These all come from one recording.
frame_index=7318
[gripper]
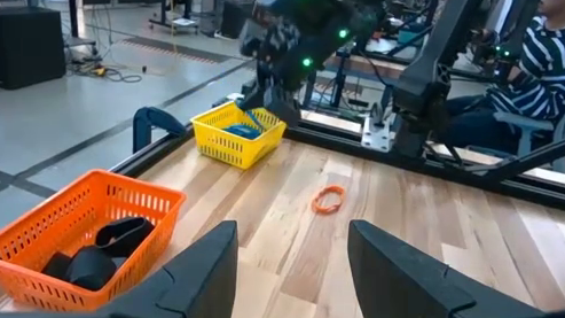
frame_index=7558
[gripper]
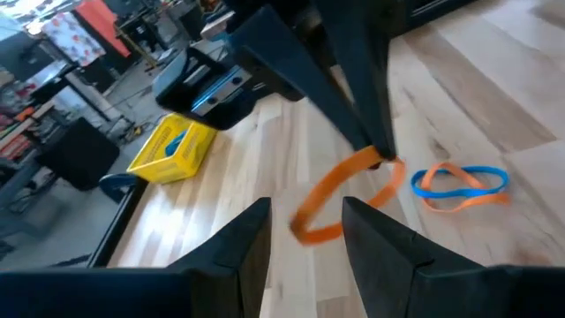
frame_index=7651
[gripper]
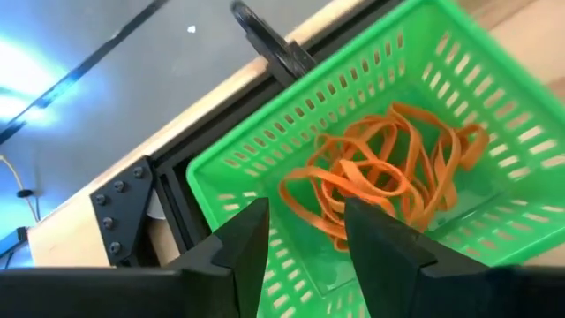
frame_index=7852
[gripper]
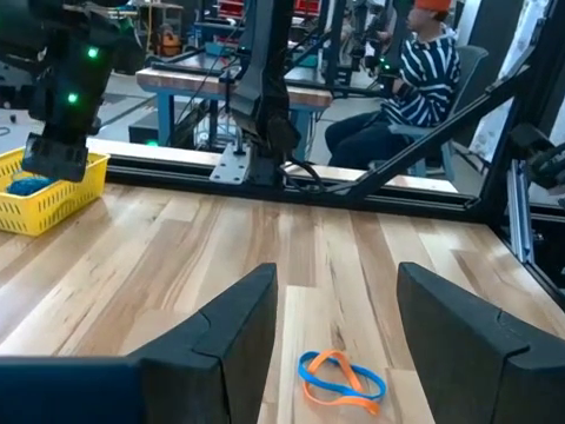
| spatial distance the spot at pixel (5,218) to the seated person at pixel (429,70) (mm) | 1600 |
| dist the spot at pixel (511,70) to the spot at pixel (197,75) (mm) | 1356 |
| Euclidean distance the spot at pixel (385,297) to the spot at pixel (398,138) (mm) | 1626 |
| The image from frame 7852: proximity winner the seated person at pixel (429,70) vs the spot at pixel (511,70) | spot at pixel (511,70) |
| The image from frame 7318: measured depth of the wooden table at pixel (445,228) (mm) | 514 |
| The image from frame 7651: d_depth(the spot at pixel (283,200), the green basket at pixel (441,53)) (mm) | 40 |
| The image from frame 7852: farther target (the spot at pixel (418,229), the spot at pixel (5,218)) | spot at pixel (418,229) |
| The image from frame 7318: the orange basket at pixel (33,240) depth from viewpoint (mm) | 314 |
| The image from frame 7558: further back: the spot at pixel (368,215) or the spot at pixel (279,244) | spot at pixel (279,244) |
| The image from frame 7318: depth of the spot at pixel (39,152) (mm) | 2146 |
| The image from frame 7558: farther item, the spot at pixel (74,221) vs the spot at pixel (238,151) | spot at pixel (74,221) |
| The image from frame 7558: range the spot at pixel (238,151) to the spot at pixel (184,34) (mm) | 5913 |
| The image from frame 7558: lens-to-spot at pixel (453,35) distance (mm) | 398 |
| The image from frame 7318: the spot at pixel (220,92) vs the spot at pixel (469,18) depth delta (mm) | 3119 |
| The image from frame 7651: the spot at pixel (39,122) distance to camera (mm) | 1721 |
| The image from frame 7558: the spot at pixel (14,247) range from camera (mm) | 2974 |
